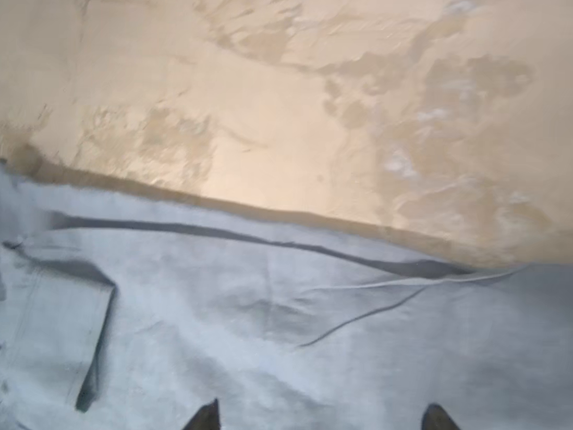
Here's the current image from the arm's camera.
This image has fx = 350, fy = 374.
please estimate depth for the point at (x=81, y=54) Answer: about 0.353 m
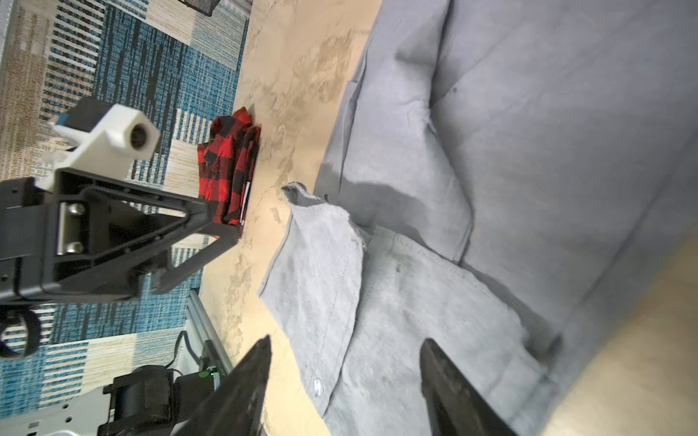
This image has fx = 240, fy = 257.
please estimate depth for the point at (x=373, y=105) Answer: about 0.212 m
